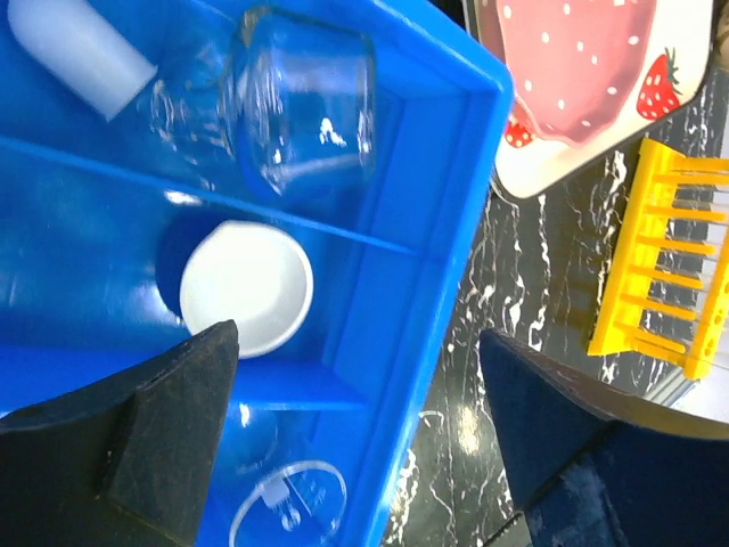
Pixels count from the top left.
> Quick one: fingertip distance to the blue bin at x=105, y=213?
About 5.0in.
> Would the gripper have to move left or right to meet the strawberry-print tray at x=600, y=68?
Right.
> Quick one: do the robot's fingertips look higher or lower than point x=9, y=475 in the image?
Higher.
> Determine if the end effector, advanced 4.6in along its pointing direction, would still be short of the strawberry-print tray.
Yes.
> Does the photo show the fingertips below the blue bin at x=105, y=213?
Yes.
